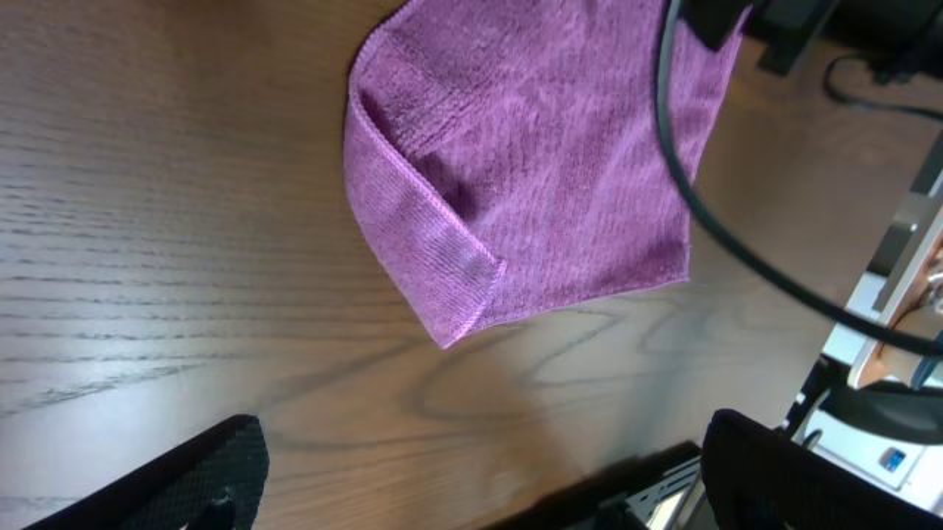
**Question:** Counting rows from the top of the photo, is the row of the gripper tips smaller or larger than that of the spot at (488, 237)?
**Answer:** larger

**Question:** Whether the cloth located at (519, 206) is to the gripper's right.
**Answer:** yes

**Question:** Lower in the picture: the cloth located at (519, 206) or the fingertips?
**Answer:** the fingertips

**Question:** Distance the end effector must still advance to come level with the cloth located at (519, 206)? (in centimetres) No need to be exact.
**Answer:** 19 cm

